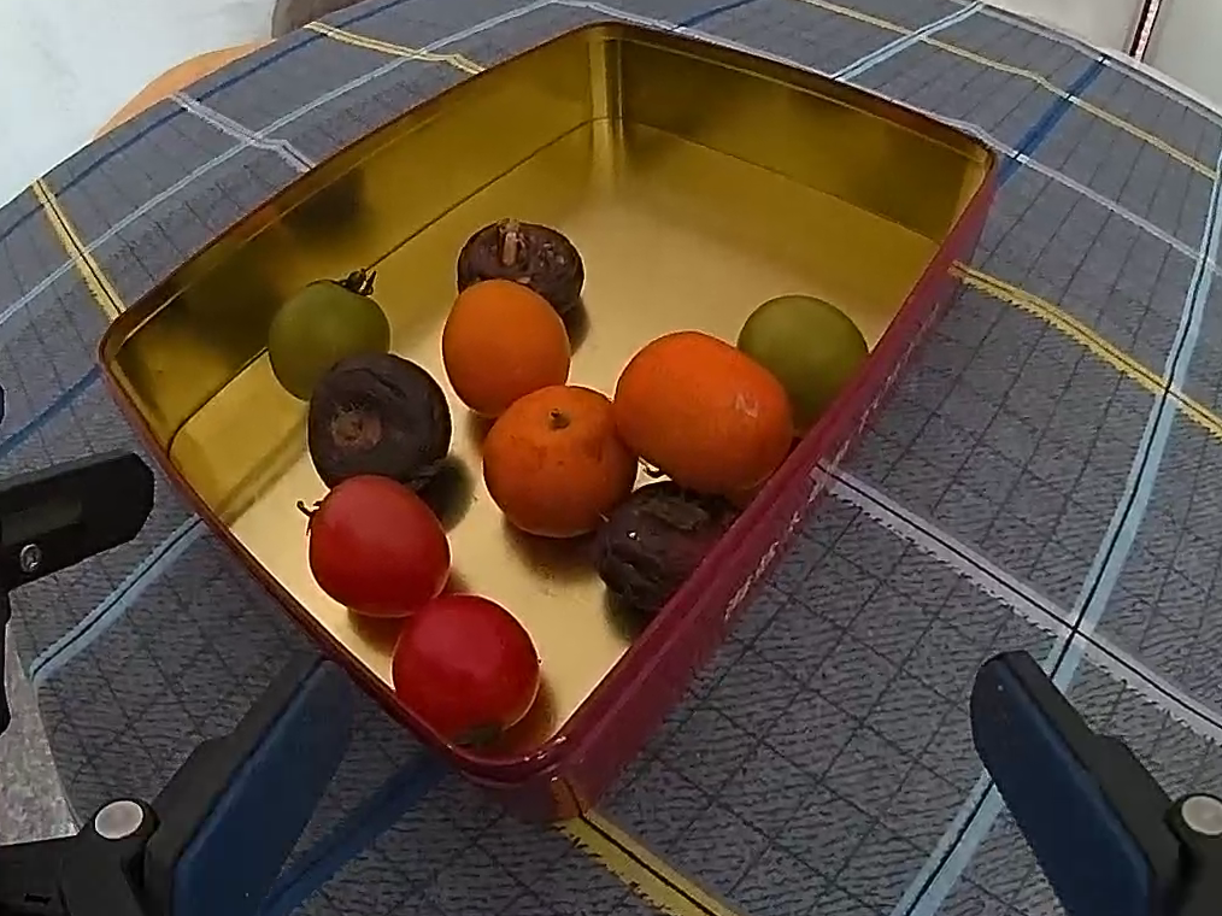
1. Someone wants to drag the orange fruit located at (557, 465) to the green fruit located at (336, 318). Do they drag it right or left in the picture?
Left
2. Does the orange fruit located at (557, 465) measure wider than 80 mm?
No
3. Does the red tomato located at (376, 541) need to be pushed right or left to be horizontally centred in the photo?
Right
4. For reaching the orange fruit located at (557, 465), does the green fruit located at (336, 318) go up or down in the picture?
Down
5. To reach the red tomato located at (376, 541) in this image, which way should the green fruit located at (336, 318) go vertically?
Down
